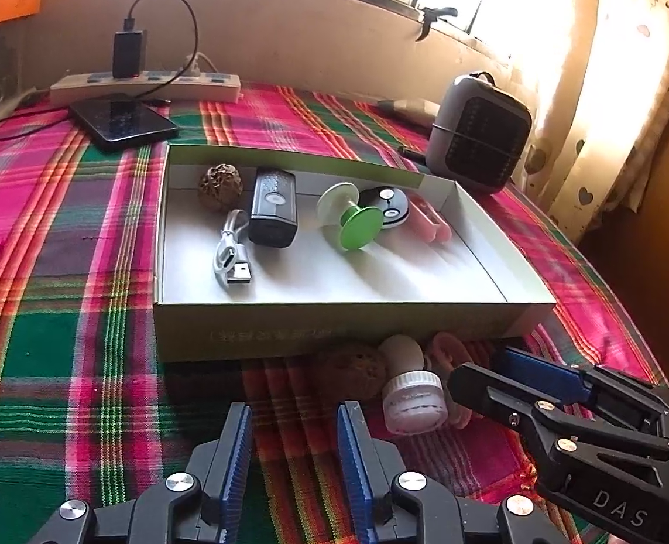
The depth of the surface at (x=37, y=300) is 134 millimeters.
The distance from the surface at (x=284, y=169) to the desk at (x=2, y=362) is 213 millimeters.
Seen from the camera, the surface at (x=408, y=421) lies at a depth of 136 millimeters.
Seen from the camera, the desk at (x=2, y=362) lies at a depth of 105 millimeters.
The depth of the surface at (x=284, y=169) is 251 millimeters.
In camera coordinates, the surface at (x=140, y=160) has a depth of 253 millimeters.
The estimated depth of the surface at (x=443, y=217) from the camera is 324 millimeters.
Along the camera's viewing axis, the surface at (x=166, y=541) is 48 millimeters out.
